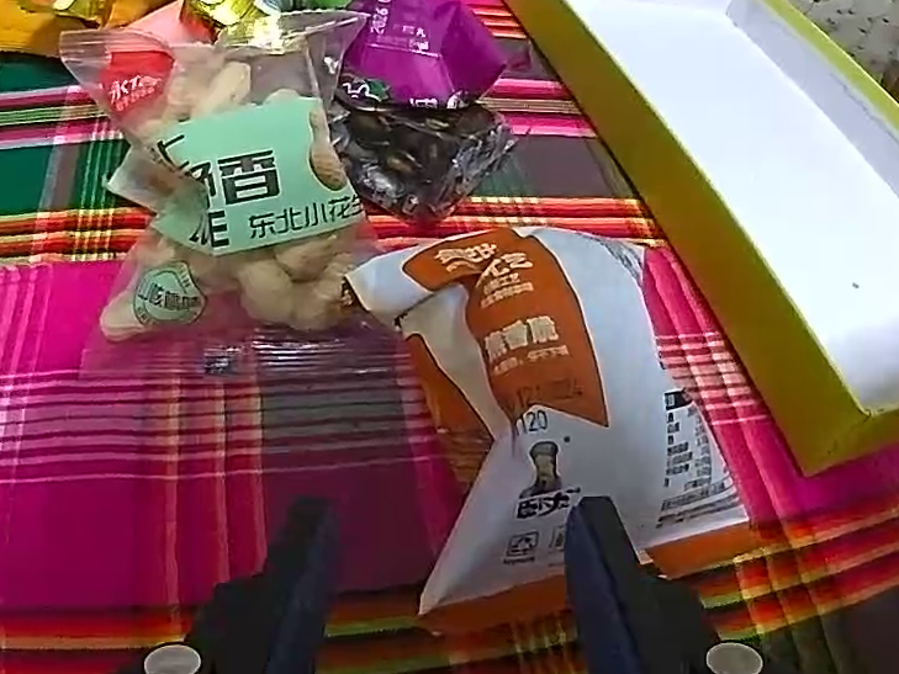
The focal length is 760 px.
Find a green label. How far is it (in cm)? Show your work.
Pixel: (257, 196)
Opposite edges: (233, 110), (267, 247)
Size in pixels = √((267 − 233)² + (247 − 110)²) = 141 px
Actual size ≈ 3.3 cm
Depth = focal length × actual size ÷ size in pixels = 760 × 3.3 ÷ 141 = 17.8 cm
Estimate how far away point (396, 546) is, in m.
0.173
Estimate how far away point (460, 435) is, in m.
0.173
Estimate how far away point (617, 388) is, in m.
0.149
